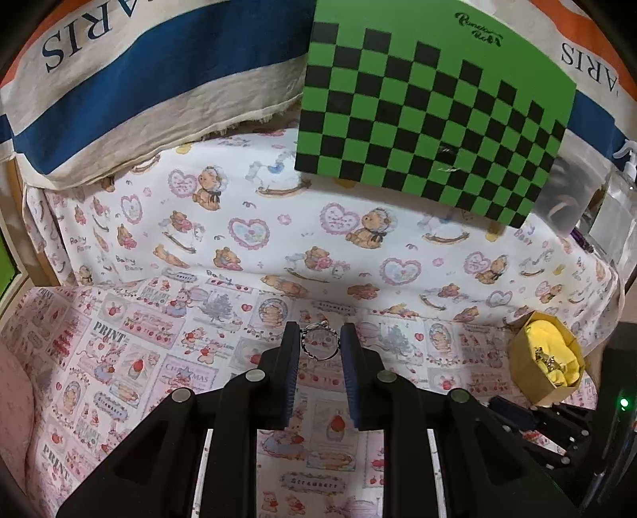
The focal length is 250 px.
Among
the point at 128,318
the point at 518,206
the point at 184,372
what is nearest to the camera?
the point at 518,206

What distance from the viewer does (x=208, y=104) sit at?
14.5 cm

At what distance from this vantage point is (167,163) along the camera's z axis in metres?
0.163

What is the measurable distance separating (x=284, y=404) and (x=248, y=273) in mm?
179

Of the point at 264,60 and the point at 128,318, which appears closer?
the point at 264,60

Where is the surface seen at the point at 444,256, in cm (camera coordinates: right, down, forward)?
(10.9, -0.8, 18.9)

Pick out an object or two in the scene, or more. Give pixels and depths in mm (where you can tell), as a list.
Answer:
- striped cloth [139, 80]
- pink printed cloth [131, 358]: 163 mm
- green-and-black checkerboard [430, 119]: 105 mm
- gold octagonal box [520, 358]
- pump bottle [628, 167]

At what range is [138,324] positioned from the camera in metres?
0.192

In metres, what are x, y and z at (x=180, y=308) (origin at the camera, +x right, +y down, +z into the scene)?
(-0.137, 0.043, 0.216)

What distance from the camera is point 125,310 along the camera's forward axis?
19.9cm

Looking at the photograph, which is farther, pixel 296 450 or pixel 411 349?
pixel 411 349

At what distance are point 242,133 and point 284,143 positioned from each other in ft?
0.150

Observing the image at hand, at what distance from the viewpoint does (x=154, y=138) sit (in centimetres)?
14.7

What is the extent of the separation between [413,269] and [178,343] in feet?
0.719

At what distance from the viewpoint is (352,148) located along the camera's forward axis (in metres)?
0.125

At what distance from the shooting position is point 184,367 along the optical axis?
0.554ft

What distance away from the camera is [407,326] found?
0.236 meters

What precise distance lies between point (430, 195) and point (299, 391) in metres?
0.169
